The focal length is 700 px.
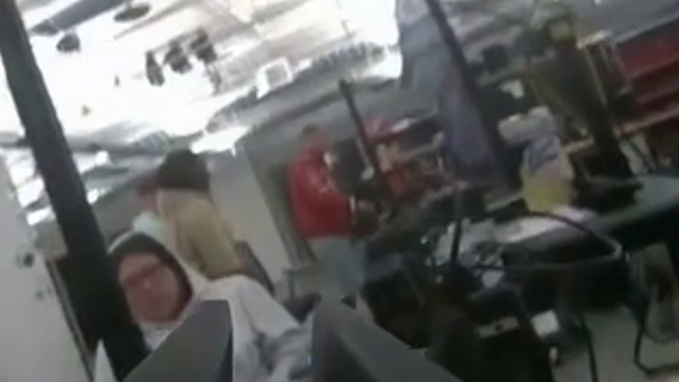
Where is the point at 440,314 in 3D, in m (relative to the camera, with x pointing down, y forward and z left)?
(0.106, 0.628, -0.083)

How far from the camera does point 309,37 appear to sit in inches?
196.81

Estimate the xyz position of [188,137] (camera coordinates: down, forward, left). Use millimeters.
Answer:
(-397, 5023, 1110)

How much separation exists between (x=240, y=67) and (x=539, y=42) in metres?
3.52

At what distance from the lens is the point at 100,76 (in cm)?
464.2

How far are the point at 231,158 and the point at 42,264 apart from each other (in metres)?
1.59

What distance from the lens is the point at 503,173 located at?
153.9 cm

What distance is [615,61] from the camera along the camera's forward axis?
5.07 meters

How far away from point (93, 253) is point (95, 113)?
161.95 inches

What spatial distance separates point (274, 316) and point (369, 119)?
3267 mm

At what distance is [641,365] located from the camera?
324.6 cm

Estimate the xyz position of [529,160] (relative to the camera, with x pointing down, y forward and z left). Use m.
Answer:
(-0.061, 1.535, -0.377)

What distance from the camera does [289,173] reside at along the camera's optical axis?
4846mm

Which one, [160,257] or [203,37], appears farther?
[203,37]

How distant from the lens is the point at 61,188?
2.535ft

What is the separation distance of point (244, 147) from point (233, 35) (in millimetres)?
792

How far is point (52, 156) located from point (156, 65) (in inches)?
165.72

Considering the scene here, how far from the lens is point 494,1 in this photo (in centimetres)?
489.6

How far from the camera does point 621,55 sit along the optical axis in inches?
199.50

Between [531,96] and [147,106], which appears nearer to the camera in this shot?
[531,96]
